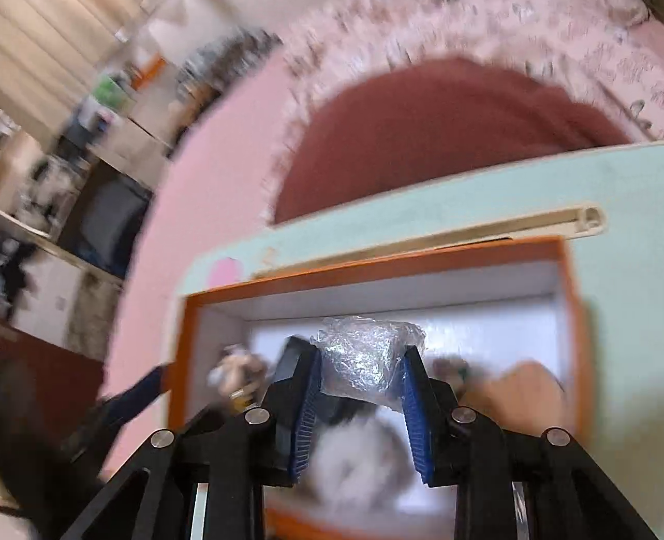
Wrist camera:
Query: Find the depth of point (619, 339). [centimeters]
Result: 11.4 cm
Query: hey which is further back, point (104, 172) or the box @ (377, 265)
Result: point (104, 172)
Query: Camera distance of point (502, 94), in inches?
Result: 7.6 in
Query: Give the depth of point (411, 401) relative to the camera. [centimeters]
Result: 9.2 cm
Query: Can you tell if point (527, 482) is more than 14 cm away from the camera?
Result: no
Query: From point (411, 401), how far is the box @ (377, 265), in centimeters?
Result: 7.5 cm
